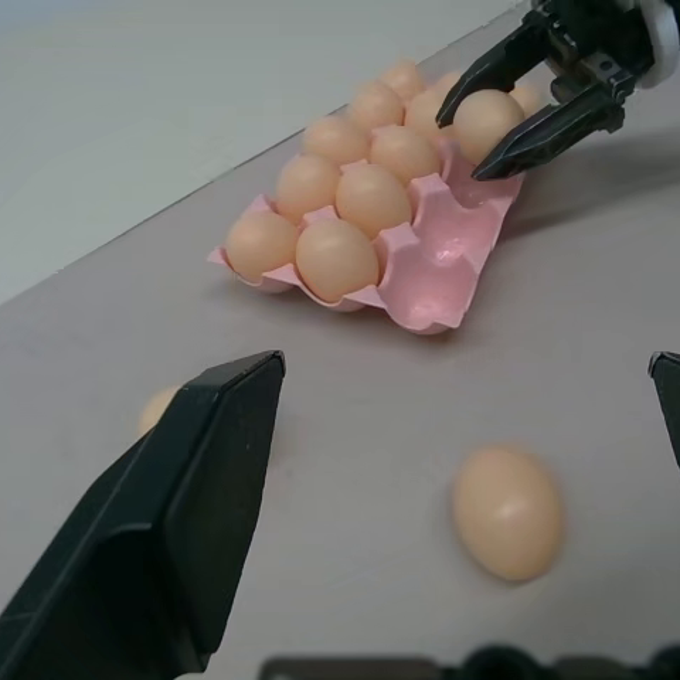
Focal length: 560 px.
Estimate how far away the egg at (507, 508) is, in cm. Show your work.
Physical span ≈ 4.5 cm
Endpoints: (507, 448), (507, 580)
Apparent span = 580 - 448 = 132 px
Distance from the camera = focal length * physical span / apparent span = 560 * 4.5 / 132 = 19.1 cm
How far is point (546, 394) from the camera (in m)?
0.252
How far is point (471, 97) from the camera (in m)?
0.307
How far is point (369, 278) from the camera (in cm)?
27.0
